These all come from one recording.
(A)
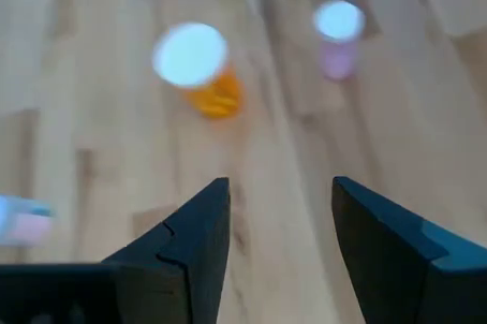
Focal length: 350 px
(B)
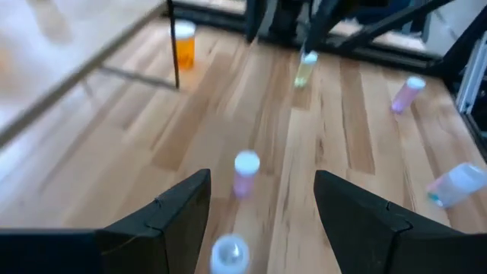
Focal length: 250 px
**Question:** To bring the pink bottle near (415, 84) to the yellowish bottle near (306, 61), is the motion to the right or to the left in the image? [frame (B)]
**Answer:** left

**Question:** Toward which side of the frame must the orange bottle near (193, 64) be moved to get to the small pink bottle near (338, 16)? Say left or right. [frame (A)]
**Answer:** right

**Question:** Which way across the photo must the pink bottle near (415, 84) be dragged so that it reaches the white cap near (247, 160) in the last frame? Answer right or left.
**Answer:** left

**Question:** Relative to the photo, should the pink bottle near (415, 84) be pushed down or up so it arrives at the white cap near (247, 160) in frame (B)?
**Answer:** down

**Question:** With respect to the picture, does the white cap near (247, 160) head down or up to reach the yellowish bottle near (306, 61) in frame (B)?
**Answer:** up

